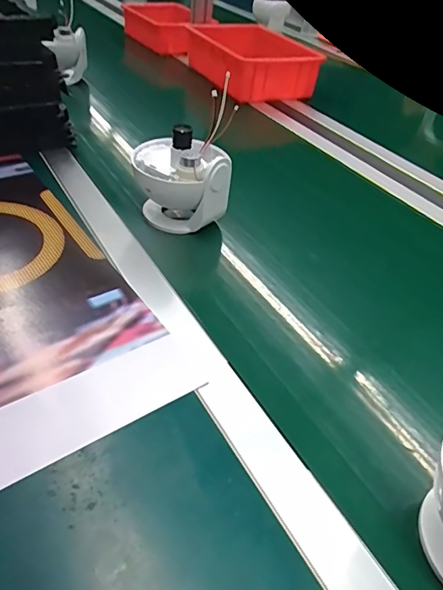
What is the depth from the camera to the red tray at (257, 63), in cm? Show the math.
Edges: (188, 61), (325, 61)
True size parallel to the image plane ≈ 31.2 cm
Apparent size = 325 - 188 = 137 px
Focal length ≈ 450 px
Depth = focal length × true size / apparent size = 450 × 31.2 / 137 = 102.5 cm
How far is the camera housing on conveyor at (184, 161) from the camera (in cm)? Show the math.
Edges: (229, 72), (160, 230)
True size parallel to the image plane ≈ 21.5 cm
Apparent size = √((229 - 160)² + (230 - 72)²) = 172 px
Depth = focal length × true size / apparent size = 450 × 21.5 / 172 = 56.2 cm
